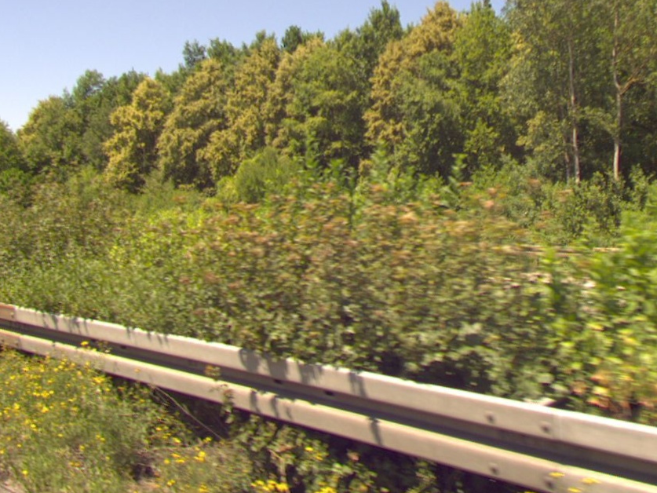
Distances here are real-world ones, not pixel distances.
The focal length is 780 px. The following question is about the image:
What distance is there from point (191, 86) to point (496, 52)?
1016 inches

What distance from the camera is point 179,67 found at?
6292cm

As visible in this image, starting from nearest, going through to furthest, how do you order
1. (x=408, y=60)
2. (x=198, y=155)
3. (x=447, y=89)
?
(x=447, y=89) → (x=408, y=60) → (x=198, y=155)

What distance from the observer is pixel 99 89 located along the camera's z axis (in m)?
74.6

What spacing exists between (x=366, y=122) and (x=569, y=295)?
138 ft

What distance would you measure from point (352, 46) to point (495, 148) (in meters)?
13.3

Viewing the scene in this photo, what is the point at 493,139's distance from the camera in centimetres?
3927

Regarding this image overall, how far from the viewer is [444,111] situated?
1559 inches

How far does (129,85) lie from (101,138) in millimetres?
8226

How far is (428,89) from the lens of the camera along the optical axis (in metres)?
42.2

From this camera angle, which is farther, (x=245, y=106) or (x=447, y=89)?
(x=245, y=106)

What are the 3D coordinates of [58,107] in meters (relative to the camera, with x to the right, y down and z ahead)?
(-25.53, -12.77, 73.76)

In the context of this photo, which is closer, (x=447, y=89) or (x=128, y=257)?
(x=128, y=257)

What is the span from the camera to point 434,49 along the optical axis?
4311 cm

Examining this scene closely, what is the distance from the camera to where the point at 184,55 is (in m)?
63.7

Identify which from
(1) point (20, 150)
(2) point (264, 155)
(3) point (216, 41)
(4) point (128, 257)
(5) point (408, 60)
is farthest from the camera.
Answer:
(1) point (20, 150)

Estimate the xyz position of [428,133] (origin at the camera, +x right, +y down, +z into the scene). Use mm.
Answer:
(5414, -5952, 41766)

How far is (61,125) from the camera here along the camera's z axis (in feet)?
227

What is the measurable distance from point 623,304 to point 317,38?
57966 millimetres

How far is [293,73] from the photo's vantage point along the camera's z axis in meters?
50.5

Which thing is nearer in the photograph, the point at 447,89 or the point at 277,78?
the point at 447,89

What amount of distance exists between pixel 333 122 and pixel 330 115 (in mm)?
1485

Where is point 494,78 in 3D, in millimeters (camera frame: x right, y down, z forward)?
(8724, -8565, 40432)
